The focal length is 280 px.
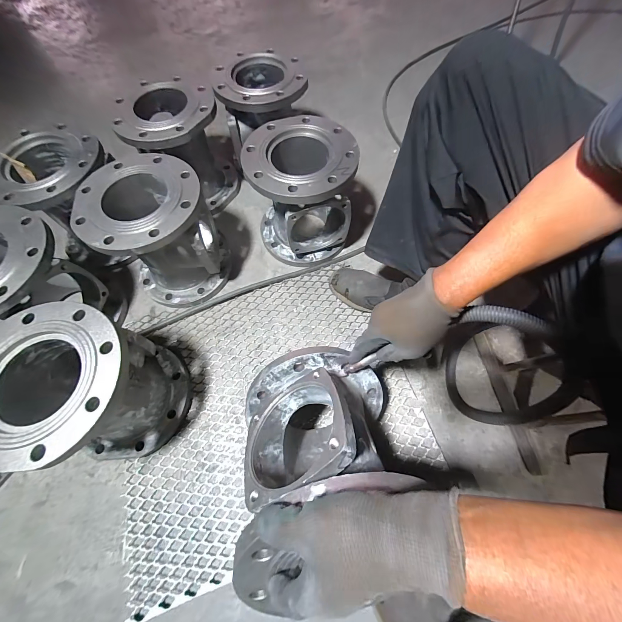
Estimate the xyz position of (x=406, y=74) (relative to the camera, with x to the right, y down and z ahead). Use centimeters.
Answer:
(37.7, -93.7, 111.8)

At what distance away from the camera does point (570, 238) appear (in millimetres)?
275

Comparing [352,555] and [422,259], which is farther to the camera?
[422,259]

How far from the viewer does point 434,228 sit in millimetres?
468

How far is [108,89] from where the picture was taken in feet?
3.606

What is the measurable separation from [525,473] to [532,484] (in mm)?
19

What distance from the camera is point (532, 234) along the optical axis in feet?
0.916

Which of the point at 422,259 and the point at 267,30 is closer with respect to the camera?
the point at 422,259

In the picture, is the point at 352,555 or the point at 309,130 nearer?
the point at 352,555

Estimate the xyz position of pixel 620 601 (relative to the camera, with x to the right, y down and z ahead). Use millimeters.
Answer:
(164, 154, 150)

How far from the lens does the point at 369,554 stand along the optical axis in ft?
0.640

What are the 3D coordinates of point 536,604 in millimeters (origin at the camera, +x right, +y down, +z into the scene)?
(131, 170, 164)

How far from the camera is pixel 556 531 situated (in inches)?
7.08

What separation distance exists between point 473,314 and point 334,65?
4.230 ft

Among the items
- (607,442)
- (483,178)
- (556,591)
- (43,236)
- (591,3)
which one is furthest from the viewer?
(591,3)

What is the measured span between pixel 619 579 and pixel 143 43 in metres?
1.954

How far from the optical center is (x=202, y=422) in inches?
24.04

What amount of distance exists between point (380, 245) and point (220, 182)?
56.0 cm

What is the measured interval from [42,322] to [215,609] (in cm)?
55.9

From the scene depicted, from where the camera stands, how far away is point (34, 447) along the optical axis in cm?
36.9

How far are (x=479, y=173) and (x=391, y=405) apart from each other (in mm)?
451

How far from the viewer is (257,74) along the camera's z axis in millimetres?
771

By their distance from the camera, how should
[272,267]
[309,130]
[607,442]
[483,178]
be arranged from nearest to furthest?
1. [607,442]
2. [483,178]
3. [309,130]
4. [272,267]
